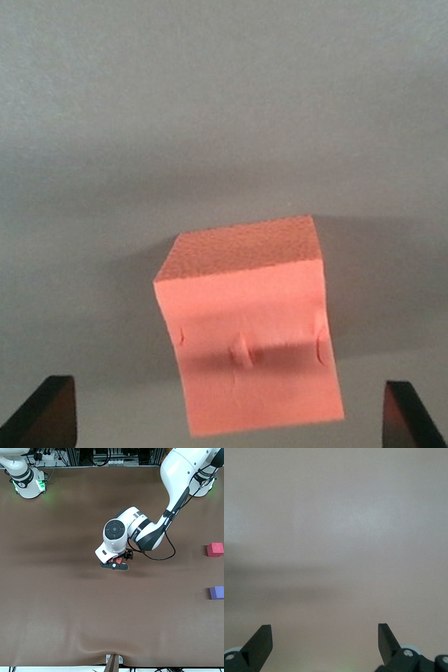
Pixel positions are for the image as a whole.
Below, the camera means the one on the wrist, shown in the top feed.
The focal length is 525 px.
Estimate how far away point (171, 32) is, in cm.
21.2
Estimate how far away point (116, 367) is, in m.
0.251
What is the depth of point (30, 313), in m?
0.245
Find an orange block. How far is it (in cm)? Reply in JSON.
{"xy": [252, 328], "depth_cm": 17.4}
